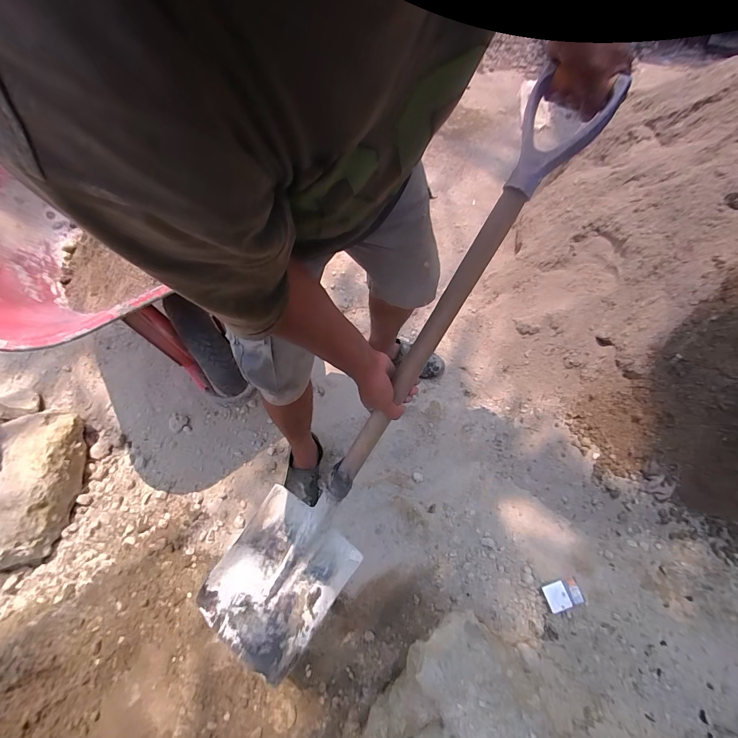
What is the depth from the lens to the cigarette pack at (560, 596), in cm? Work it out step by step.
Edge pixels: (546, 602), (579, 587)
Physical size across the view ≈ 8.9 cm
Size in the image = √((579 − 546)² + (602 − 587)²) = 36 px
Focal length ≈ 350 px
Depth = focal length × physical size / size in the image = 350 × 8.9 / 36 = 86.5 cm
